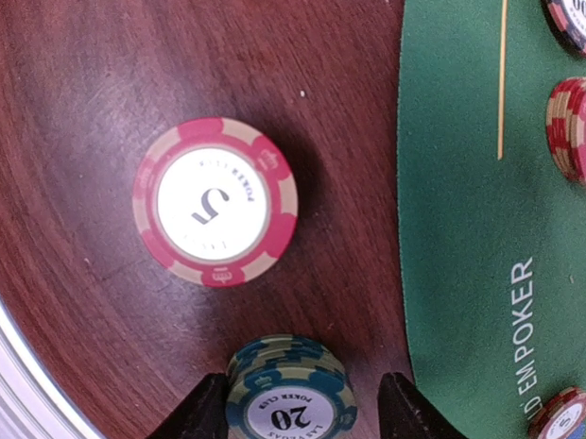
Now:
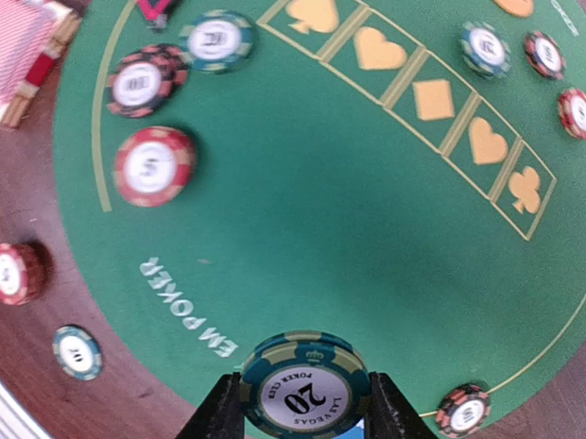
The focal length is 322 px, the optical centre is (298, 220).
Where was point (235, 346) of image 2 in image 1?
[535, 381]
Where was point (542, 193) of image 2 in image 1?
out of view
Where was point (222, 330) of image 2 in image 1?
[537, 364]
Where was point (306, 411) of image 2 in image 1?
moved
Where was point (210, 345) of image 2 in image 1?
[516, 380]
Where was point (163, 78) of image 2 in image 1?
out of view
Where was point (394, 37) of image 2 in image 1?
out of view
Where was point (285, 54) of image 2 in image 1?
out of view
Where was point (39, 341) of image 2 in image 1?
[197, 343]
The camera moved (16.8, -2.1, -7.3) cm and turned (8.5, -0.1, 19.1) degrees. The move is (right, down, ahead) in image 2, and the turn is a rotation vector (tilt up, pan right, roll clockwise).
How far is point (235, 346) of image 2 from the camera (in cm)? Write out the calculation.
Same point in image 1: (535, 381)
Lens distortion: too large to triangulate
Depth ≈ 17.2 cm
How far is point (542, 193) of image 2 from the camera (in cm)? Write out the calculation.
Same point in image 1: out of view, so can't triangulate
Depth ≈ 18.2 cm
